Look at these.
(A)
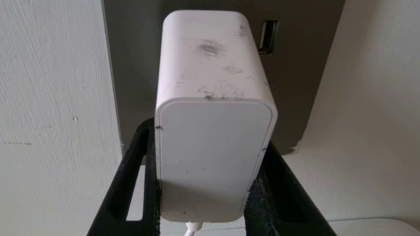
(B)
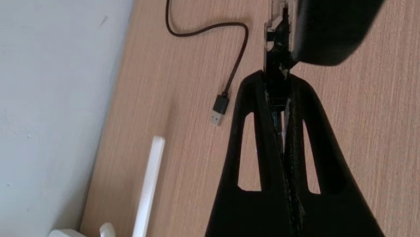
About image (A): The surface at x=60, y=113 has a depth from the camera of 6 inches.
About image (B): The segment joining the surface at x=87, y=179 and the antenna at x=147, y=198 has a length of 5 inches.
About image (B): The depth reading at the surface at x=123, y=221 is 17 inches.
